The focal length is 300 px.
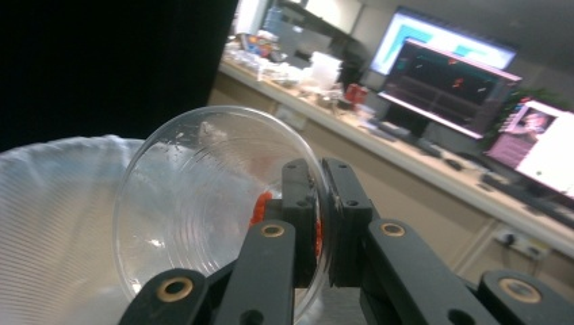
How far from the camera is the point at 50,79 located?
879 millimetres

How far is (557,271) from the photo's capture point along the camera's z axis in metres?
1.163

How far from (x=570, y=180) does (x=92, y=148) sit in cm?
180.8

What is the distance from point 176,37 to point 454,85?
52.11 inches

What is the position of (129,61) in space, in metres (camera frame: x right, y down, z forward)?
(-0.548, -0.351, 1.019)

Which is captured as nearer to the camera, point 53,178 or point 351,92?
point 53,178

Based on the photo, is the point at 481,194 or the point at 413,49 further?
the point at 413,49

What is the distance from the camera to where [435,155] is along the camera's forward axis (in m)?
1.475

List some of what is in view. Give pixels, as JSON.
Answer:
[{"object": "clear plastic cup", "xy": [209, 203]}]

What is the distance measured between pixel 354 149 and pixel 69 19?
1173mm

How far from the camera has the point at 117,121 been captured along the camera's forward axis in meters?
1.078

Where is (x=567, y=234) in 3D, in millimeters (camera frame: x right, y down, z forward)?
(1104, 285, 1149)

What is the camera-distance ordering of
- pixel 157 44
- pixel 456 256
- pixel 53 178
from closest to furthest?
pixel 53 178 → pixel 157 44 → pixel 456 256

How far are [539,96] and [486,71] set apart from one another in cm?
24.6

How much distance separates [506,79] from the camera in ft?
4.534

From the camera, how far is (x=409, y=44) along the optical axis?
153.1cm

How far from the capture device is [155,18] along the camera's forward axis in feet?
3.355

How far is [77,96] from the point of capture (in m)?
0.951
